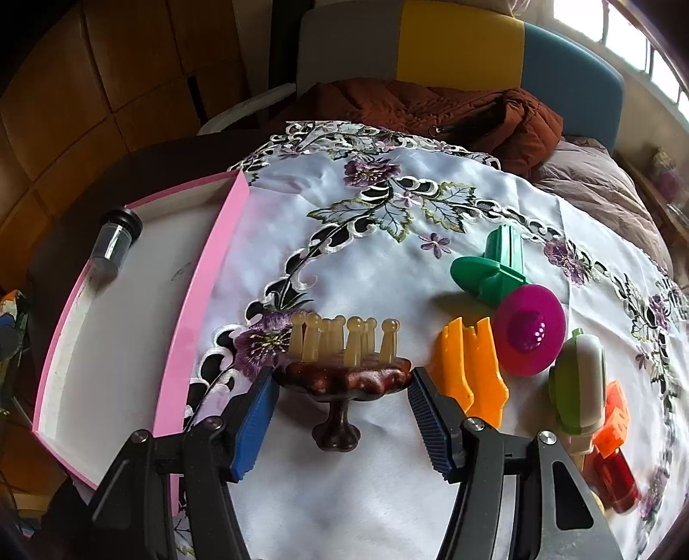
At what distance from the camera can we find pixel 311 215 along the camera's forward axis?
0.233 meters

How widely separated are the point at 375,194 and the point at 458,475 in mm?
237

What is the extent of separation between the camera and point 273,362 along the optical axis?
0.148m

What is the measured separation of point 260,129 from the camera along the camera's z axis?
0.376m

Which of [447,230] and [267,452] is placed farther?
[447,230]

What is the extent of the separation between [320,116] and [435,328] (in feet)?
1.907

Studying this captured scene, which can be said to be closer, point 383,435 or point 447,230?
point 383,435

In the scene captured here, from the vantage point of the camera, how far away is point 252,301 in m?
0.185

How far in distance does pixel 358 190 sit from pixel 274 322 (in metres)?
0.158

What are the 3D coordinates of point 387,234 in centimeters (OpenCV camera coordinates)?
(3.6, -5.4, 20.6)

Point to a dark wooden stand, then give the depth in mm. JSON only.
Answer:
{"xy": [339, 381], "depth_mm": 100}

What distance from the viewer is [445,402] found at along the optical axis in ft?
0.290

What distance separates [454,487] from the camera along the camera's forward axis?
0.110 meters

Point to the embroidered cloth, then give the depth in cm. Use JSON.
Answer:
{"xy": [344, 215], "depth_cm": 22.5}

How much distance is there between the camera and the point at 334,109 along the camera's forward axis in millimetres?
501

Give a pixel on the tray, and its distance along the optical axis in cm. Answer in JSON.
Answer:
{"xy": [206, 275], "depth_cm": 17.2}

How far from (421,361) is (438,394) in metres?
0.059

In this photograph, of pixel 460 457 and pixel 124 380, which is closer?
pixel 460 457

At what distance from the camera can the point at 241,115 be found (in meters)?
0.596

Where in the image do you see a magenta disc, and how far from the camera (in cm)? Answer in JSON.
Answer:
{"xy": [529, 329], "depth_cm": 12.7}

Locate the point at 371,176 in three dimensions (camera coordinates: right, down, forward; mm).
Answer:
(31, -133, 260)

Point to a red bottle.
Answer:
(616, 456)
